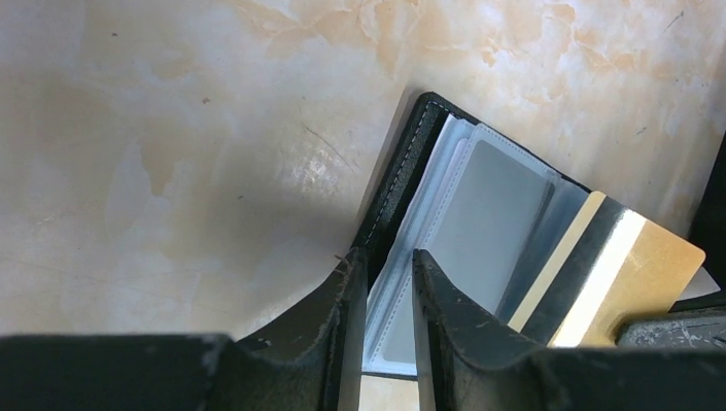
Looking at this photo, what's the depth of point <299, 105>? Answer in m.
0.133 metres
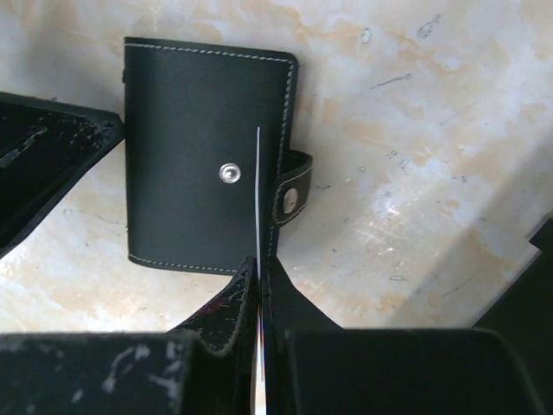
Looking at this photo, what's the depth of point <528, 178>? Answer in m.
0.168 metres
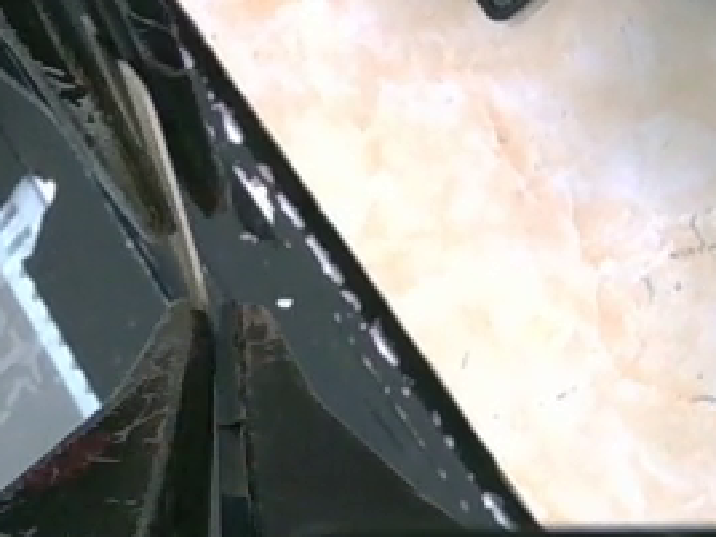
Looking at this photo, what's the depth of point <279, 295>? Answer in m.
0.395 metres
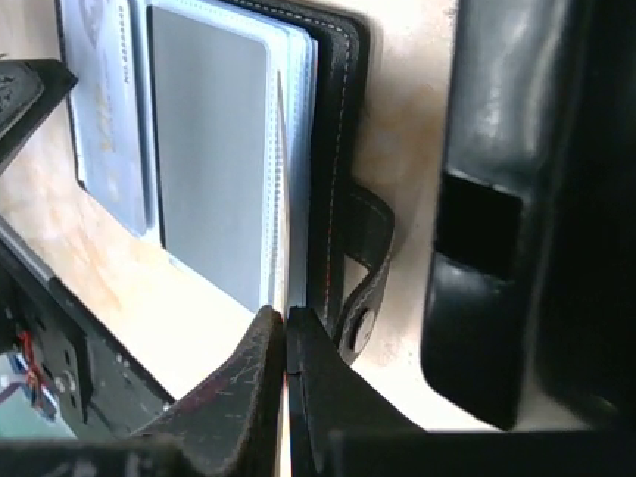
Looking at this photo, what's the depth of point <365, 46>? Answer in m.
0.148 metres
